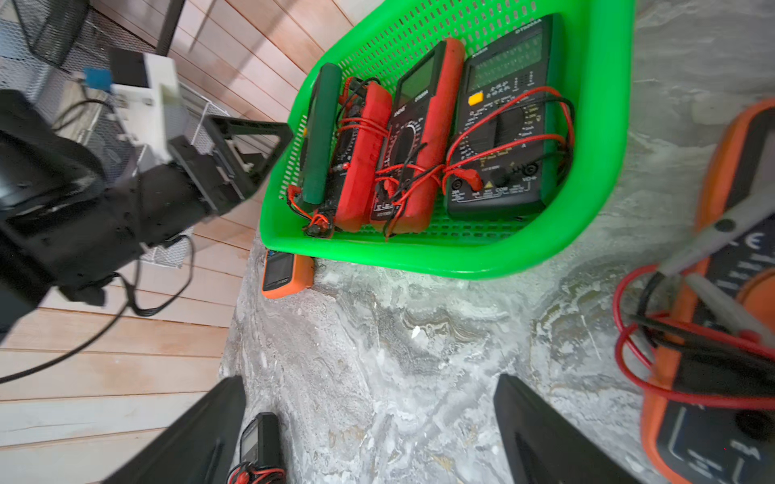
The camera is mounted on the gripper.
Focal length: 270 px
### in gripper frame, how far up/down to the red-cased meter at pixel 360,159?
0.024 metres up

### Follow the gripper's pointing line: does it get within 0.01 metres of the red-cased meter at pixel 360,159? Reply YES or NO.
NO

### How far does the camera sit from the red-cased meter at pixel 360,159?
0.315 metres

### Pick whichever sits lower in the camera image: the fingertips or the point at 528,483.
the point at 528,483

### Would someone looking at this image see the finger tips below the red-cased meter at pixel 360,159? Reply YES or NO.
YES

